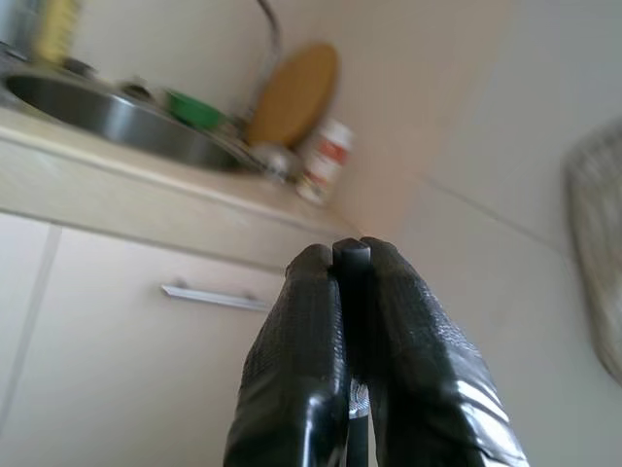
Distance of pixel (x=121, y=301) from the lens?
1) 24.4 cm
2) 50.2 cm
2) 50.2 cm
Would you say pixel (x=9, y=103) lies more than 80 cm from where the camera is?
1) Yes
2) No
2) No
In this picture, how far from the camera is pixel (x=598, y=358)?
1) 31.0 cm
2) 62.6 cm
1) 31.0 cm
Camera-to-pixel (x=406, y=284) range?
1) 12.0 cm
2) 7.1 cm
2) 7.1 cm
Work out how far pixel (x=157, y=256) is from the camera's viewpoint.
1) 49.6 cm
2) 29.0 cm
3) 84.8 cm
1) 49.6 cm
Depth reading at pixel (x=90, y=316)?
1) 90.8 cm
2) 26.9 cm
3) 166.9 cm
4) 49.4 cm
4) 49.4 cm
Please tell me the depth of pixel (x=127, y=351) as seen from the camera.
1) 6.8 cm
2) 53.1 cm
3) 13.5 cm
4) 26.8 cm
2) 53.1 cm
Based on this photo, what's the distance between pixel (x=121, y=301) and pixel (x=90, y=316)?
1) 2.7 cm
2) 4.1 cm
2) 4.1 cm
